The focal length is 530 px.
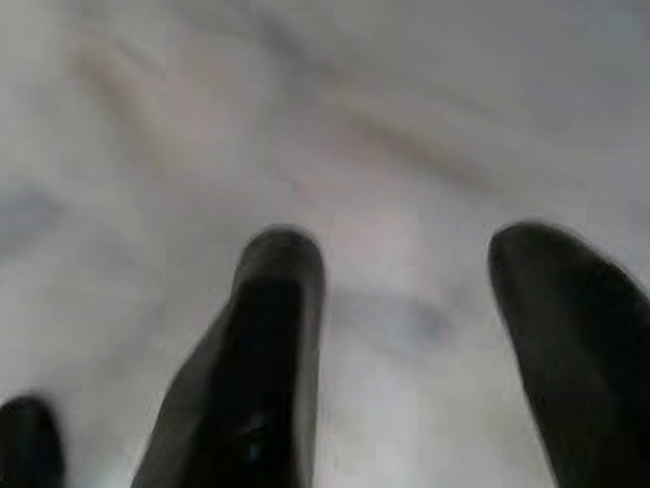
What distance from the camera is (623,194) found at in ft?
2.373

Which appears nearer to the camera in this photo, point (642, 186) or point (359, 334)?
point (359, 334)

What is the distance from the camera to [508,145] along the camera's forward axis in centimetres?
73.4

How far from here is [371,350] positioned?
2.110 ft

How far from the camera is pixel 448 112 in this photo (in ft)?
2.422

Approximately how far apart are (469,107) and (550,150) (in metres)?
0.129

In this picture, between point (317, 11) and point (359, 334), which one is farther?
point (317, 11)

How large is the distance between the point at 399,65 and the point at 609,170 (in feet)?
1.082

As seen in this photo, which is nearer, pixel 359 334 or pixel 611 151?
pixel 359 334

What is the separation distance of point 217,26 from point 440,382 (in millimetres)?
562

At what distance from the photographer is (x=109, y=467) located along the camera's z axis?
2.038 feet

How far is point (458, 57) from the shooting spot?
0.749m

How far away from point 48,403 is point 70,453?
0.064 metres

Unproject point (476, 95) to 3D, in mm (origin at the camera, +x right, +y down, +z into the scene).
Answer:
(217, -211, 743)

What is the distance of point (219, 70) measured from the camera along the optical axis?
729 mm

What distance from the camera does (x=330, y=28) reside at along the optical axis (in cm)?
74.6

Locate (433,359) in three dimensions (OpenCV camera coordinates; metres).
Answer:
(0.133, 0.141, 0.642)

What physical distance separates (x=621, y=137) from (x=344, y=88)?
15.65 inches

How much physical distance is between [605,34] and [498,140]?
22.8cm

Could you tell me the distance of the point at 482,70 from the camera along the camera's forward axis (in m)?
0.747

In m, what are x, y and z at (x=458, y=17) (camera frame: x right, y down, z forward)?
(0.194, -0.327, 0.756)
